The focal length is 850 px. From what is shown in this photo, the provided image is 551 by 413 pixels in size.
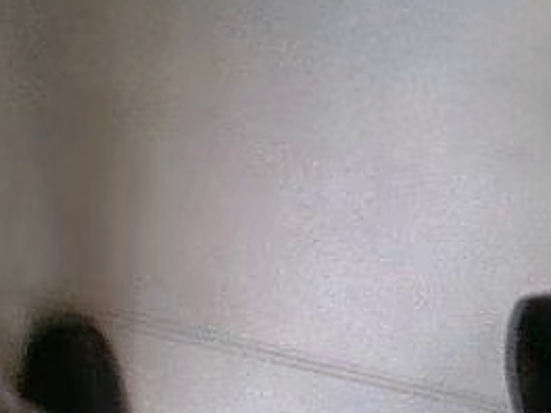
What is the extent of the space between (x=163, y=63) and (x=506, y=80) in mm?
261

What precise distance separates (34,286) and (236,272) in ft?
0.503

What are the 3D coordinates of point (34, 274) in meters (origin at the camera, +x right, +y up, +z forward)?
(-0.182, -0.051, 0.622)

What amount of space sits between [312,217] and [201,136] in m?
0.104

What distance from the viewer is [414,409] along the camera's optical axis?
2.127 feet

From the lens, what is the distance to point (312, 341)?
641mm

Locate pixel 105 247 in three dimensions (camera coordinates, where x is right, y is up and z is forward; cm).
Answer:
(-12.9, -3.1, 62.9)

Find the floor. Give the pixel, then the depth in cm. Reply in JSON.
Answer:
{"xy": [347, 117], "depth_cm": 65.6}

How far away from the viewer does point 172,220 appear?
636mm

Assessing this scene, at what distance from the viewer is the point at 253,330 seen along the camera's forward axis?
63.6 centimetres

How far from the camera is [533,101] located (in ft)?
2.206

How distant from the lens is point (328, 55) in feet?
2.153

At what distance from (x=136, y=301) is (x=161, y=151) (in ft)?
0.378

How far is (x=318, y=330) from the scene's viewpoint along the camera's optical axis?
25.30 inches

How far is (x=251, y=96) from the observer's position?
0.648 metres
